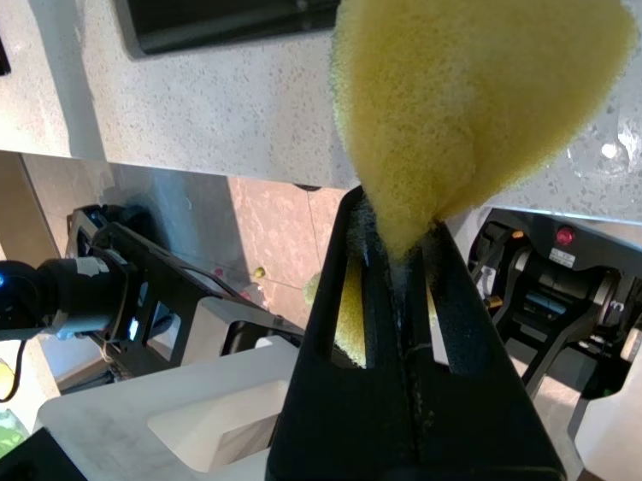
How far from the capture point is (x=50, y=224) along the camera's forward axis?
3.293m

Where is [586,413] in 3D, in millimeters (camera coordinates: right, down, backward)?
(513, 336, -1052)

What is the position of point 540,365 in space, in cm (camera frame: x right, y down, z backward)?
(37.3, 21.2, -92.6)

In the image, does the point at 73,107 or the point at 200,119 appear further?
the point at 73,107

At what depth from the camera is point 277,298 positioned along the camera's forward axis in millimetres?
2014

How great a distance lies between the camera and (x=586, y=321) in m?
1.002

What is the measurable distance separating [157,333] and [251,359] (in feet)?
0.697

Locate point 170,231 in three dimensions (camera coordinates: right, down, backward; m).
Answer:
(-0.653, -0.038, -2.401)

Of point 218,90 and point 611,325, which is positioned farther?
point 611,325

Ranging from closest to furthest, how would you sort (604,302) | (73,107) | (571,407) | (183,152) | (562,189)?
(562,189)
(183,152)
(73,107)
(604,302)
(571,407)

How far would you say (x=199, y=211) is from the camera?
220.4 cm

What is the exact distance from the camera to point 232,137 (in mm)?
429

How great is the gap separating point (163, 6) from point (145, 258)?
0.289 meters

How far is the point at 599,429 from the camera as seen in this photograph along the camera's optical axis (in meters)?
1.038

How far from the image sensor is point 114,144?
1.859 ft

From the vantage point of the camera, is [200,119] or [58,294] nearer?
[200,119]

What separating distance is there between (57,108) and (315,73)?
1.353 ft

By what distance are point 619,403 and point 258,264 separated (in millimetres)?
1321

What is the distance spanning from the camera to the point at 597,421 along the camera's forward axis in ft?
3.398

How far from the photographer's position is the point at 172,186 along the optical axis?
2.290m

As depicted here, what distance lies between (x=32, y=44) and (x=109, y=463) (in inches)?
19.53

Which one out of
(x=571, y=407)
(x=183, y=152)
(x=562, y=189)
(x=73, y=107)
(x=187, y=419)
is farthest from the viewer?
(x=571, y=407)

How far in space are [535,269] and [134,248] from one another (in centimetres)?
74.1
